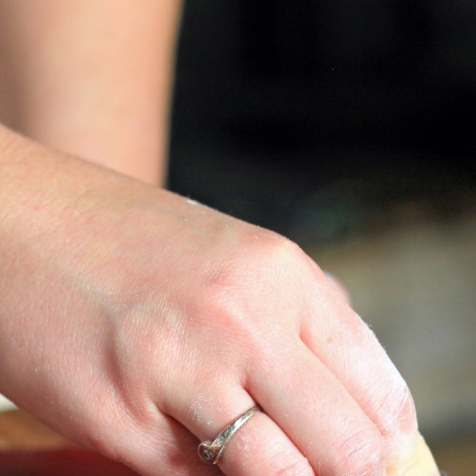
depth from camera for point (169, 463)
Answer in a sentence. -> From the look of it, point (169, 463) is 418 mm from the camera.
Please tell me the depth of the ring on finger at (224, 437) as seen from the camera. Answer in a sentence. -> Along the camera's viewing axis, the ring on finger at (224, 437) is 401 mm out.
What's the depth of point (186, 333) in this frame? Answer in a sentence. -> Point (186, 333) lies at roughly 399 mm from the camera.
